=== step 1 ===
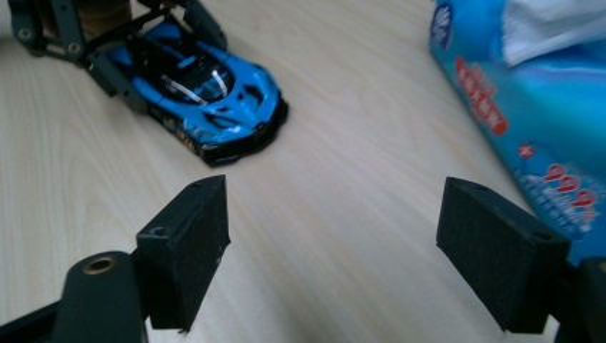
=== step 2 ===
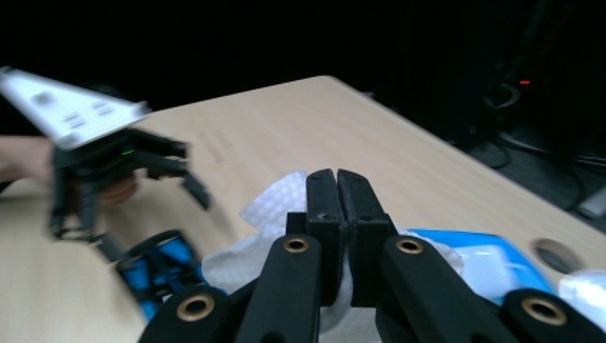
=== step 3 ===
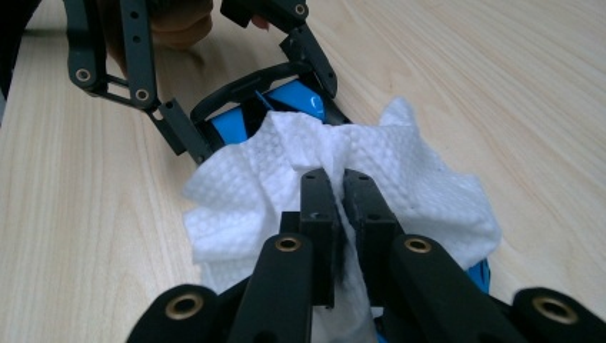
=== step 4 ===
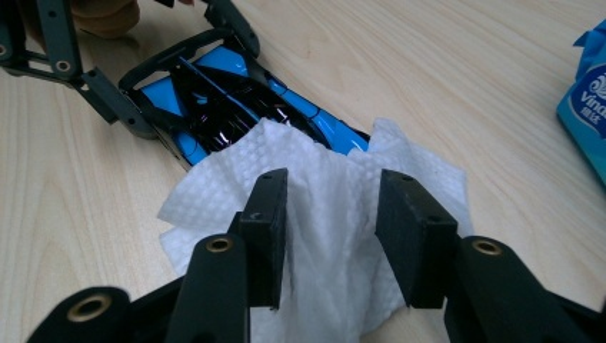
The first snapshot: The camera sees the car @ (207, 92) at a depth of 190 mm.
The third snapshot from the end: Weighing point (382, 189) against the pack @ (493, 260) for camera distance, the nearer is the pack @ (493, 260).
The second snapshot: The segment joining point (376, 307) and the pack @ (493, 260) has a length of 221 mm.
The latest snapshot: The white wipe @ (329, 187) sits 94 mm from the camera.
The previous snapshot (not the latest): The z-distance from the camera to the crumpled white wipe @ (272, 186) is 98 mm.
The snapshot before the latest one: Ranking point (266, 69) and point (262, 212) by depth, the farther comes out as point (266, 69).
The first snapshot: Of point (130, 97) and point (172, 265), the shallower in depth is point (172, 265).
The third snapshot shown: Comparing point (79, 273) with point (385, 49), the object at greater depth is point (385, 49).
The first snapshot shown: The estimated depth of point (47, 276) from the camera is 148 mm.
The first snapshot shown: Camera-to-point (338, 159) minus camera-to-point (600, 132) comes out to 66 mm.
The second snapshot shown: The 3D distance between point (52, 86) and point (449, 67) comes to 1455 mm.
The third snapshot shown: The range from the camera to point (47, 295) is 132 mm.
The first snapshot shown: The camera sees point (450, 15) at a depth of 189 mm.
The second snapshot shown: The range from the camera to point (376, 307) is 76 mm.
